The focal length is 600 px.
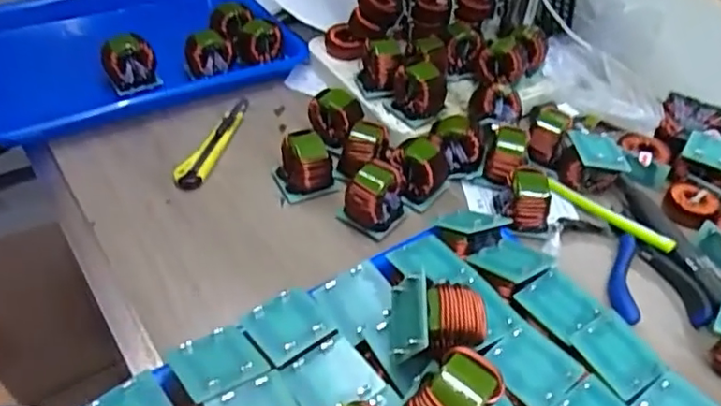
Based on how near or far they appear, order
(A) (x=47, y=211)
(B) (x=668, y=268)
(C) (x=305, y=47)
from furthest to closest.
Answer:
(A) (x=47, y=211), (C) (x=305, y=47), (B) (x=668, y=268)

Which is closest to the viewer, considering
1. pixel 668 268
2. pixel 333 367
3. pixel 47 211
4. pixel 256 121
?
pixel 333 367

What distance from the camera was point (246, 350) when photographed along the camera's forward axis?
0.351 m

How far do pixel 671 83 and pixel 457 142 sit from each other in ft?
0.839

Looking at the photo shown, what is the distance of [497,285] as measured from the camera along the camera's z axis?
0.409 metres

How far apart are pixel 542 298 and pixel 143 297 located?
0.961 ft

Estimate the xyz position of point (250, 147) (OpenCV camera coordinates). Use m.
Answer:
(-0.108, -0.054, 0.586)

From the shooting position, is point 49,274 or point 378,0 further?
point 49,274

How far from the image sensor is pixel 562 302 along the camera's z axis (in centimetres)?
39.7

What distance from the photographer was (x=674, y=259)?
0.486 meters

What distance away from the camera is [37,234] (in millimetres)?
1548

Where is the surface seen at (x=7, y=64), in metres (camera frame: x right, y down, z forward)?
(-0.411, -0.162, 0.698)

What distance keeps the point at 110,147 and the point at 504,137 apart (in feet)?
1.185

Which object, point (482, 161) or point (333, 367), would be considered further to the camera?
point (482, 161)

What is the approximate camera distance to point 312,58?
68.7cm

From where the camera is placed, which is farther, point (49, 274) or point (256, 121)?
point (49, 274)

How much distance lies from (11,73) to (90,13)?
12.0cm

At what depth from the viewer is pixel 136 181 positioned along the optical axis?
51.9 cm

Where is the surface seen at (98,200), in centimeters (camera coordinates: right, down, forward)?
(-22.0, -0.2, 50.3)

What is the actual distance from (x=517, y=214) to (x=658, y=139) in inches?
8.16

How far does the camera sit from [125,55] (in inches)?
23.52

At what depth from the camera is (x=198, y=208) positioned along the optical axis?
1.693ft

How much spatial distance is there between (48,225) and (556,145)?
139.8cm
